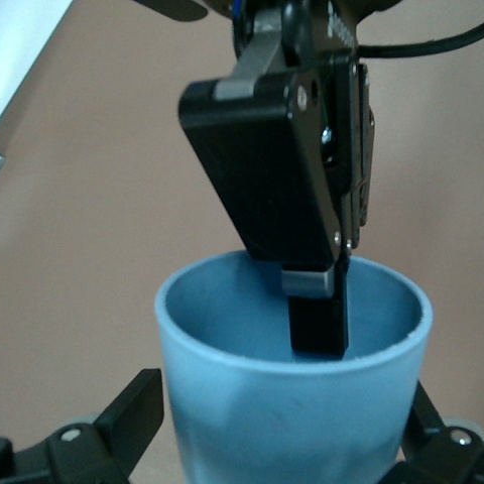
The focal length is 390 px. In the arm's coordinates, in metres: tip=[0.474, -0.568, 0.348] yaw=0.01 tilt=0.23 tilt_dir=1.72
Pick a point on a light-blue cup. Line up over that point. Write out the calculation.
Light-blue cup: pixel (265, 413)
Spot straight below the gripper: (277, 394)
Offset right in the picture ≈ 0.004 m
Offset up in the picture ≈ 0.010 m, after correcting for the viewing angle (in raw pixels, the point is below the landing spot)
Picture right, in the arm's axes = (cos(yaw), sin(yaw)) = (cos(0.01), sin(0.01)) = (1.000, 0.010)
Picture up, in the arm's axes = (-sin(yaw), cos(yaw)) = (-0.010, 1.000)
Move = offset right * picture right + offset up * picture up = 0.004 * (1.000, 0.010) + 0.010 * (-0.010, 1.000) = (0.004, 0.010) m
Target = tip + move = (0.474, -0.568) + (0.004, 0.010) = (0.478, -0.558) m
Distance to move = sqrt(0.004^2 + 0.010^2) = 0.011 m
Lined up to begin with (within 0.02 m)? 0.011 < 0.02, so yes
